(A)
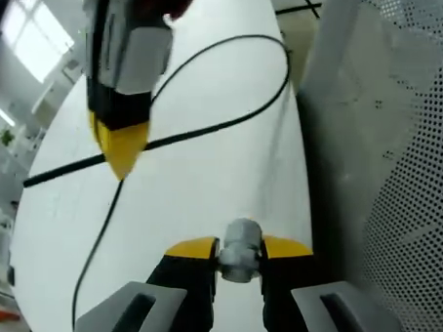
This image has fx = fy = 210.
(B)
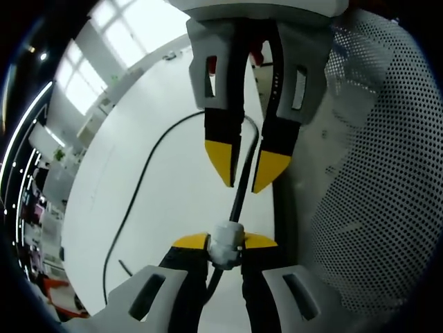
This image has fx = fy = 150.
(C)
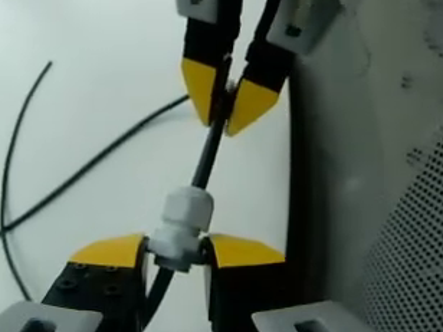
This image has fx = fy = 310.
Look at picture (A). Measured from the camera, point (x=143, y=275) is 23.1 centimetres away.
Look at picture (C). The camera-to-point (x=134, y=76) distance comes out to 34.6 centimetres.
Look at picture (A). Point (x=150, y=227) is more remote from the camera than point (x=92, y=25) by 17.9 centimetres.
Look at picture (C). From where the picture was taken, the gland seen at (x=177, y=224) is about 11.7 centimetres away.
